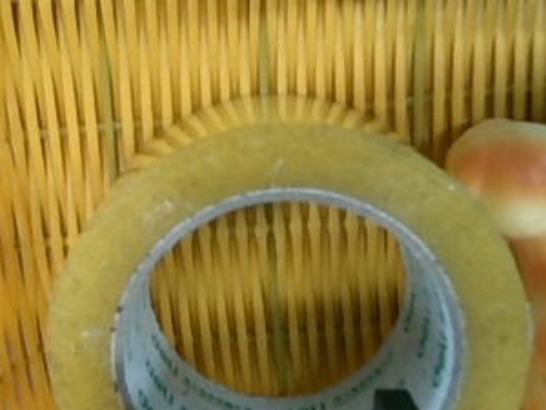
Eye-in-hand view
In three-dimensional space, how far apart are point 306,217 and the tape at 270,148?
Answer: 6.1 centimeters
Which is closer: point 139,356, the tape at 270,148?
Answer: the tape at 270,148
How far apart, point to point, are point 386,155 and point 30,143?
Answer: 10.3 centimeters
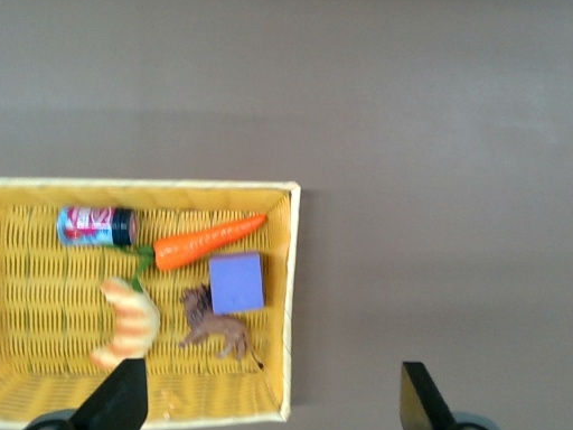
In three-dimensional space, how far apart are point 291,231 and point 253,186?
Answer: 6.9 centimeters
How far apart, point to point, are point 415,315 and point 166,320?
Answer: 33.6 centimeters
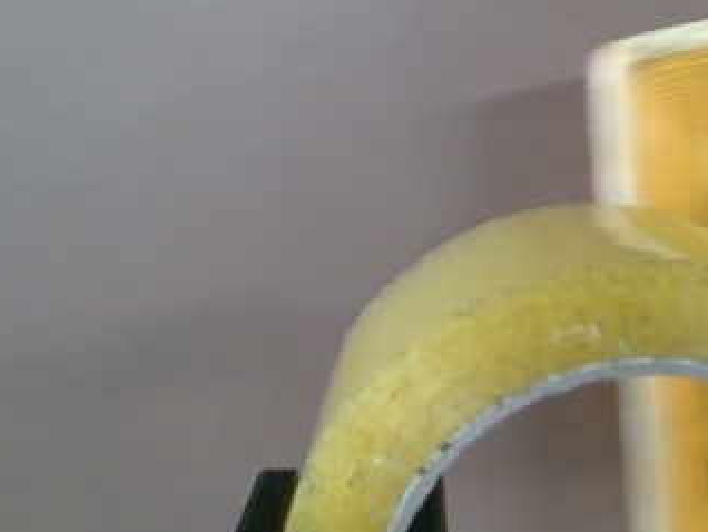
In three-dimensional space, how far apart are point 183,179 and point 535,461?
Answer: 18.7 centimeters
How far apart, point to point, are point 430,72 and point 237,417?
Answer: 16.7 centimeters
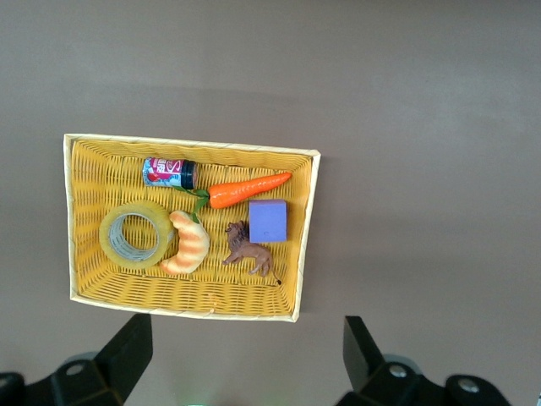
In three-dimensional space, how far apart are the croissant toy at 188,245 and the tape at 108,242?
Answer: 12.8 centimeters
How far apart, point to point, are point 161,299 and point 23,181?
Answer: 31.7 centimeters
